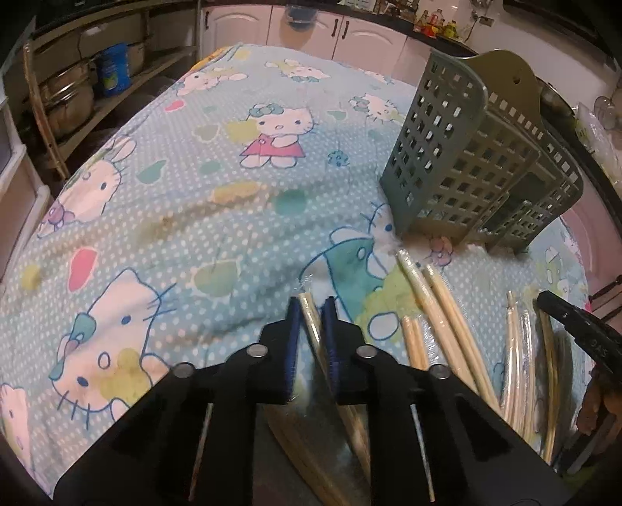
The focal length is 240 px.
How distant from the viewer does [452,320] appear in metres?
0.132

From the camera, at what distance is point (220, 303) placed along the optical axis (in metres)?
0.113

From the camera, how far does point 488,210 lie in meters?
0.140

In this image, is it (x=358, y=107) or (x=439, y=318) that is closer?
(x=439, y=318)

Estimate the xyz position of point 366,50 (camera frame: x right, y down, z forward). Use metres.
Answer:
(0.339, -1.199, 1.059)

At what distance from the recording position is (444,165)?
11.2 cm

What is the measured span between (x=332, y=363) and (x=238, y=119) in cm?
22.7

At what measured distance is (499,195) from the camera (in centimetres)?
12.6

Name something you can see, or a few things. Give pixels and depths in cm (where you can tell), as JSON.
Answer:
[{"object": "table cloth", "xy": [217, 218], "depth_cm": 14.0}, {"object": "grey-green perforated utensil holder", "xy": [470, 163], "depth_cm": 10.7}, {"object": "blue tub", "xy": [112, 70]}]

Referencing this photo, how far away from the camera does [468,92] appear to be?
0.270 ft

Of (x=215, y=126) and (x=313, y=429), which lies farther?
(x=215, y=126)

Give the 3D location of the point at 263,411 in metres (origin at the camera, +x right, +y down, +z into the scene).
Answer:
(-0.022, 0.076, 0.091)

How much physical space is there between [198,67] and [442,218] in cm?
41.6

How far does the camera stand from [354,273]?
0.137m

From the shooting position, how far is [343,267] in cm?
13.8

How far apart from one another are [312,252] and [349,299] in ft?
0.112

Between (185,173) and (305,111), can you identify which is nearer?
(185,173)

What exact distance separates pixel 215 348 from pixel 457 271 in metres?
0.168
